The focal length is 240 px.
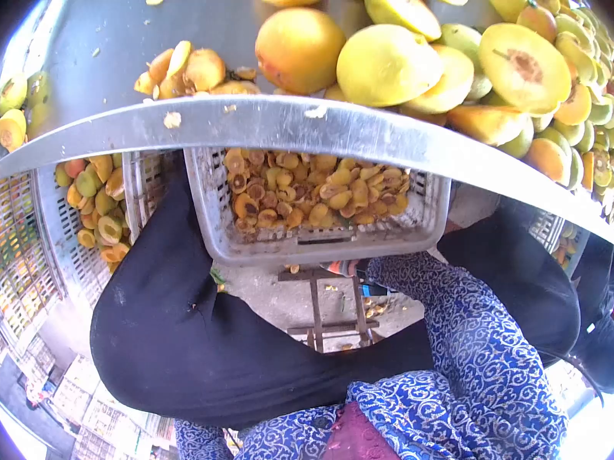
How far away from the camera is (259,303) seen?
0.709 metres

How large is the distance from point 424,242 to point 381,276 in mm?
106

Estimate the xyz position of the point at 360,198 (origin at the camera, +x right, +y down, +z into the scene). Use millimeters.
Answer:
(87, -52, 375)

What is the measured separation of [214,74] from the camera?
115 mm

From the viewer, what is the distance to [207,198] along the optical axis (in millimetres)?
305

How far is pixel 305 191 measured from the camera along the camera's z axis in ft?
1.252

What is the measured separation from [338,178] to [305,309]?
0.497m

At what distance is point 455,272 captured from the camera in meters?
0.286

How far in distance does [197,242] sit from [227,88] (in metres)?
0.250

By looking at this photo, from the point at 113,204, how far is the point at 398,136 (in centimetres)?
48.9

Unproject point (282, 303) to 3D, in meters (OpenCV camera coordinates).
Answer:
(-0.077, 0.229, 0.715)

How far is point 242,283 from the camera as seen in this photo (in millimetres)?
680

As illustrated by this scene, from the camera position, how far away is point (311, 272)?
2.118ft

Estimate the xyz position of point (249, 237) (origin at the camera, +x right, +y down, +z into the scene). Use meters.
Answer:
(-0.096, 0.013, 0.386)

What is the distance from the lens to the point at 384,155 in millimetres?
108

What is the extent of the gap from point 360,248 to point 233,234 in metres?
0.208

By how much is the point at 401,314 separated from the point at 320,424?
0.659m

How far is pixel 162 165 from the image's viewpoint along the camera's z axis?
38.5 centimetres
